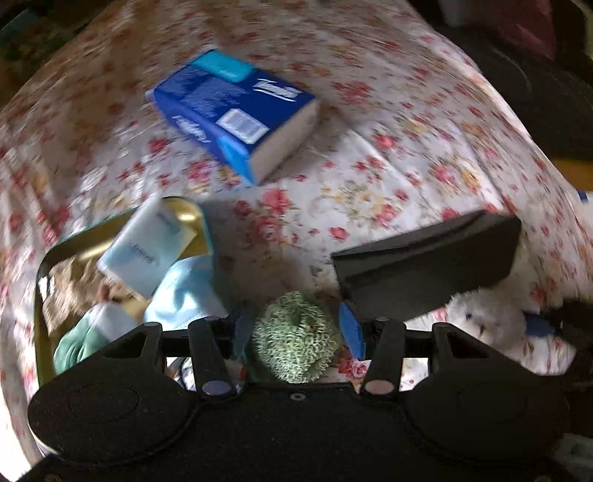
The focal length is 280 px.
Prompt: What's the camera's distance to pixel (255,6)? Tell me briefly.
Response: Approximately 426 mm.

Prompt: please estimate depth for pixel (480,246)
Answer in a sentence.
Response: Pixel (480,246) sits about 181 mm away.

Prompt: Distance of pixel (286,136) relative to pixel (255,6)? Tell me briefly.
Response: Approximately 454 mm.

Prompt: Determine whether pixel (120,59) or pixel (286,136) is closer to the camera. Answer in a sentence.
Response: I'd say pixel (286,136).

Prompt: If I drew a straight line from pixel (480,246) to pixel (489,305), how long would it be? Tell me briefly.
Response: Straight line: 52 mm.

